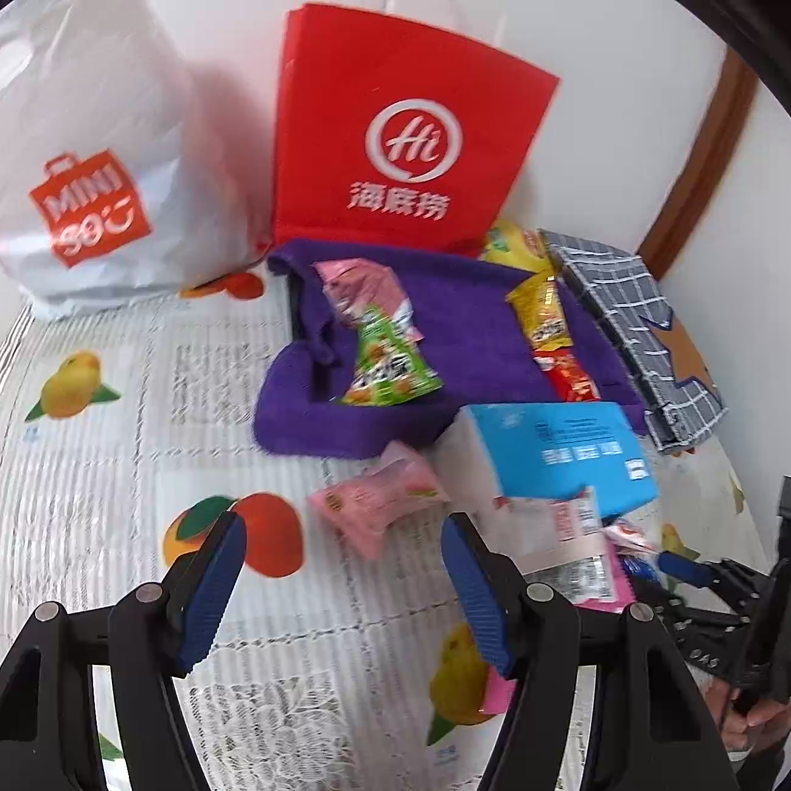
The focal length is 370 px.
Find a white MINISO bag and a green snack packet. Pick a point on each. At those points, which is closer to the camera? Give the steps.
White MINISO bag: at (95, 185), depth ≈ 18.8 cm
Green snack packet: at (392, 372), depth ≈ 23.4 cm
Comparison: 18.8 < 23.4
Answer: white MINISO bag
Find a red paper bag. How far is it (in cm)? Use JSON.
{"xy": [406, 127], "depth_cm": 24.1}
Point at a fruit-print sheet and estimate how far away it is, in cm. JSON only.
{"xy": [342, 671], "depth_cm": 16.7}
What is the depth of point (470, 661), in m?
0.176
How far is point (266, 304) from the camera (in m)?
0.321
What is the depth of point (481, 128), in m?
0.240
